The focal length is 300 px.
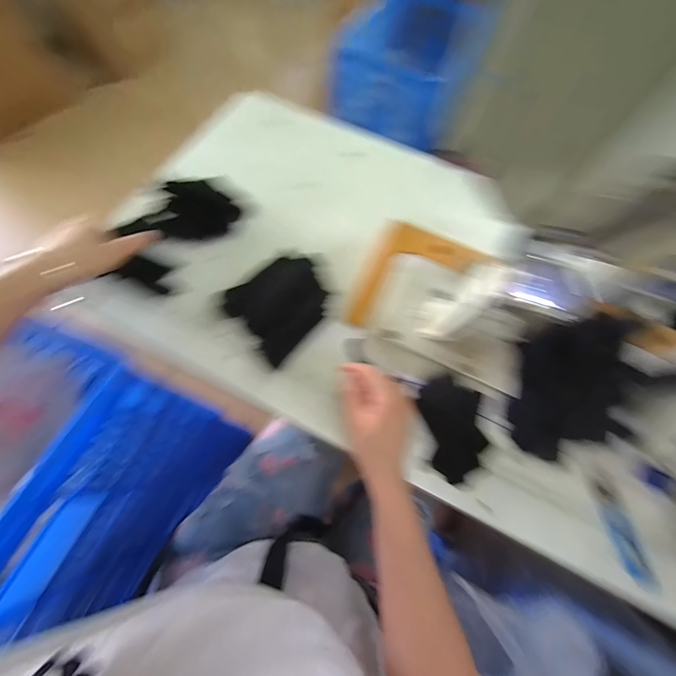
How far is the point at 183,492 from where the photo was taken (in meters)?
0.659

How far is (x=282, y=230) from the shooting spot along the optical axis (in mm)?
493

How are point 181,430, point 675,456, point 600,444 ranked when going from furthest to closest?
1. point 181,430
2. point 600,444
3. point 675,456

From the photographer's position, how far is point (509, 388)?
0.388 metres

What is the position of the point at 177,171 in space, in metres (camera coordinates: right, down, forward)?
(-0.284, -0.294, 0.535)

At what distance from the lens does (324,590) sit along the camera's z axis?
395 millimetres

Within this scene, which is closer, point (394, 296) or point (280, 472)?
point (394, 296)

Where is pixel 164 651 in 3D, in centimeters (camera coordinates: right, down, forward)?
(-11.1, 20.0, 19.4)

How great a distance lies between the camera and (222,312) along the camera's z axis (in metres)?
0.425

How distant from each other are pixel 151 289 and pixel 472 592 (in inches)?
25.88

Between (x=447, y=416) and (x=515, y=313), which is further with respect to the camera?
(x=447, y=416)

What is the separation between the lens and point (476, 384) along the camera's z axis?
1.300ft

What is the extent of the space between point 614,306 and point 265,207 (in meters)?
0.554

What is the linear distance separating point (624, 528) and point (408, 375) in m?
0.303

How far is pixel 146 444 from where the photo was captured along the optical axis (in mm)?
478

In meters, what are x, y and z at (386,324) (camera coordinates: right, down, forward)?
(0.069, -0.019, 0.429)

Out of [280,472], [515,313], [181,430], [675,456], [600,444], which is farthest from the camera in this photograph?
[181,430]

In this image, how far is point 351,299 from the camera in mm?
439

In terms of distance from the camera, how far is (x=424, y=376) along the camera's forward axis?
1.329 ft

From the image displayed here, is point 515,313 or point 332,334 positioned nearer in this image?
point 515,313

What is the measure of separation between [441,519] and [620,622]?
1.416 ft

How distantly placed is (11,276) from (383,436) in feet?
1.344

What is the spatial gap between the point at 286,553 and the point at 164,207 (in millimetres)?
521
